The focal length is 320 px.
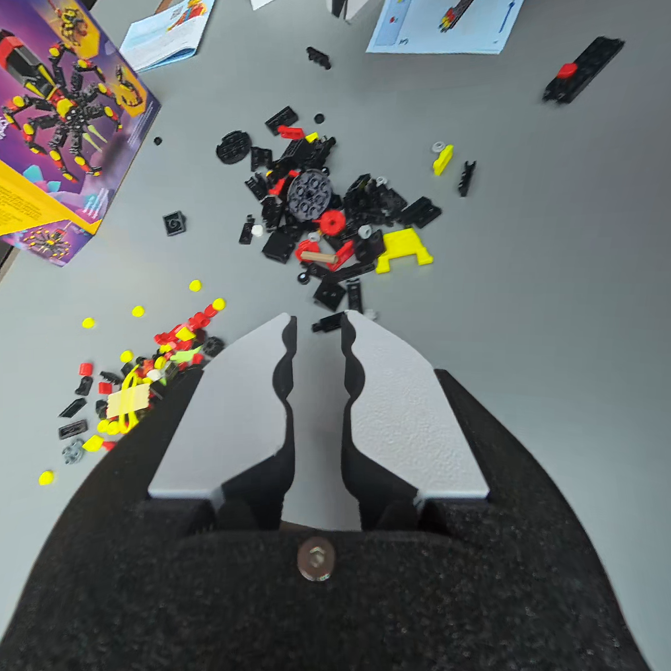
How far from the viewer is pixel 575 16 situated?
0.221 metres

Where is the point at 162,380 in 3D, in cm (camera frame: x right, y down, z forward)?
(-11.2, 3.0, 19.9)

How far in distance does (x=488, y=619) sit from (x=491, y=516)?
0.018m

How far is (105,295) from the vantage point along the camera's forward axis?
9.77 inches

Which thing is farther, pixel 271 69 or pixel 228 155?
pixel 271 69

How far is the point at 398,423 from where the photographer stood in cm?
7.8

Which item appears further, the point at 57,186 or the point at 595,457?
the point at 57,186

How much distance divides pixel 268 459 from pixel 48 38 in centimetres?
35.3

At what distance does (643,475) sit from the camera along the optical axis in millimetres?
133

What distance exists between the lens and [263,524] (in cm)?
15.9

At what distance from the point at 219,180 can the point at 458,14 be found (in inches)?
8.37

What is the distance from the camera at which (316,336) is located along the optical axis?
0.623 feet

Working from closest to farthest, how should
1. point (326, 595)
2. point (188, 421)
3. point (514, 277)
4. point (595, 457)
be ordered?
point (326, 595)
point (188, 421)
point (595, 457)
point (514, 277)

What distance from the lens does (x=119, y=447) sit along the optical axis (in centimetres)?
6.8

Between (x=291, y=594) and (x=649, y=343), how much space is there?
0.589ft

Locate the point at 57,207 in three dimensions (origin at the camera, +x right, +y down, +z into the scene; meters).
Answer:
(-0.227, -0.103, 0.247)

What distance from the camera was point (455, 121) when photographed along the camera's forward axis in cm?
21.8
